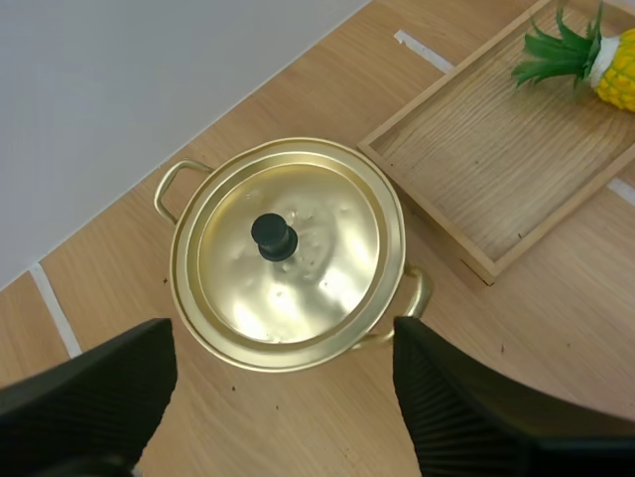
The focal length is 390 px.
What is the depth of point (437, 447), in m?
0.083
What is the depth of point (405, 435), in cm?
27.4
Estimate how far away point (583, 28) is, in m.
0.352
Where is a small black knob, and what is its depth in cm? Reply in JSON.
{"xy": [274, 237], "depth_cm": 24.1}
